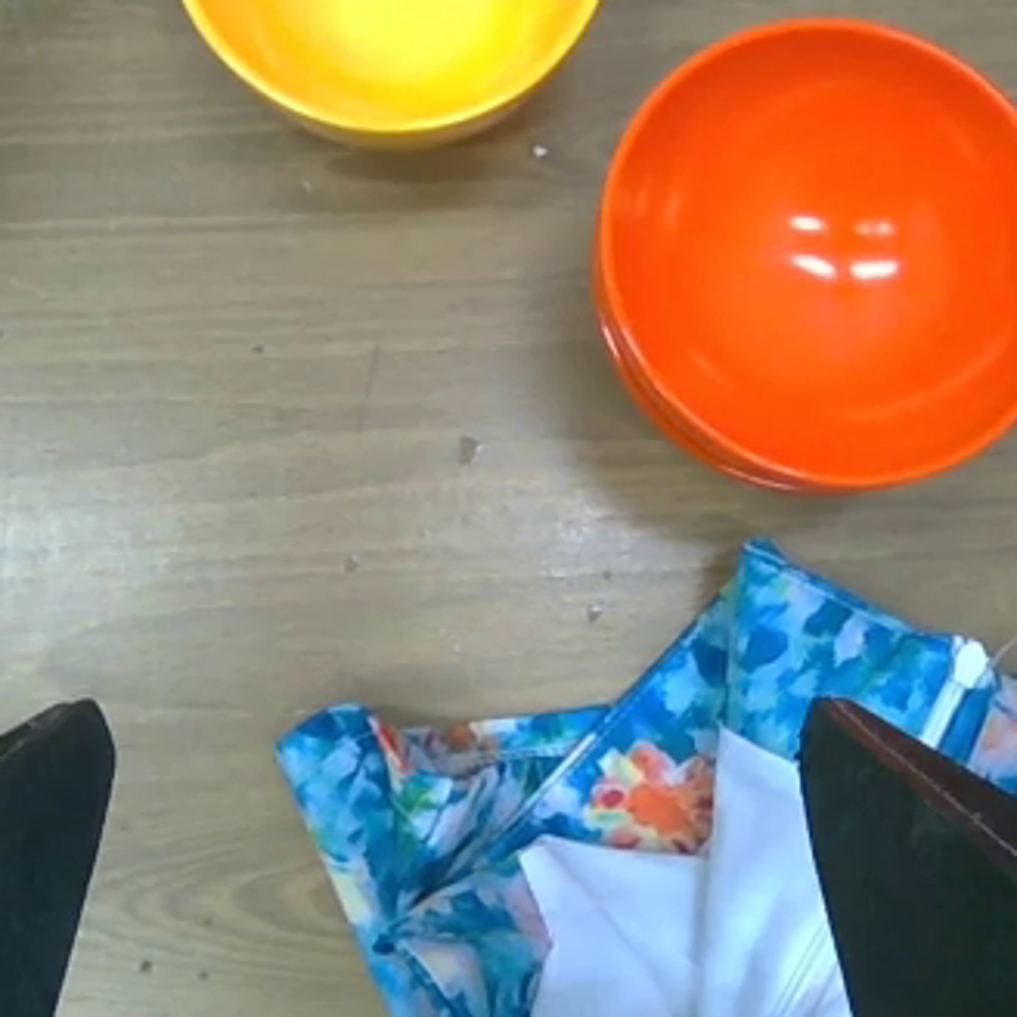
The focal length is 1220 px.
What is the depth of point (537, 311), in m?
0.36
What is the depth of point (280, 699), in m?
0.35
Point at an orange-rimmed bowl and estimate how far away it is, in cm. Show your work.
Location: (838, 240)
Edges: (835, 20), (835, 488)
Span in the image = 488 - 20 = 468 px
Actual span ~ 11.3 cm
Distance from the camera = focal length * actual span / span in the image = 1220 * 11.3 / 468 = 29.5 cm
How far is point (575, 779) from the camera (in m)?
0.34
